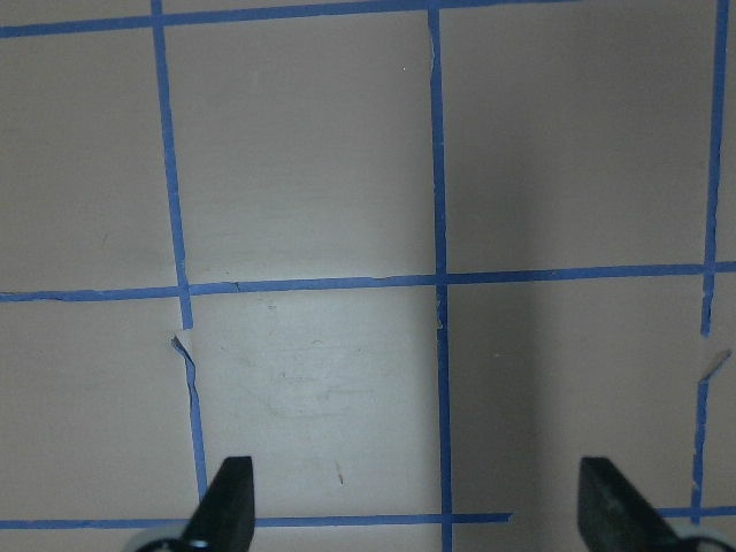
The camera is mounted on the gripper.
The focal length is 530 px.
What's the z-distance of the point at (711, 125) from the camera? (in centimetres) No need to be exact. ~46 cm.
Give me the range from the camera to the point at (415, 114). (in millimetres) ~469 mm.
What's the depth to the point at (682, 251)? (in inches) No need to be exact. ~19 in.
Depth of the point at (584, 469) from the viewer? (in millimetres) ~142 mm.
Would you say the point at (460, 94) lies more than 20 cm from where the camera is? Yes.
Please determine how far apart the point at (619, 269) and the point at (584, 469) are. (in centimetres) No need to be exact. ~39 cm.
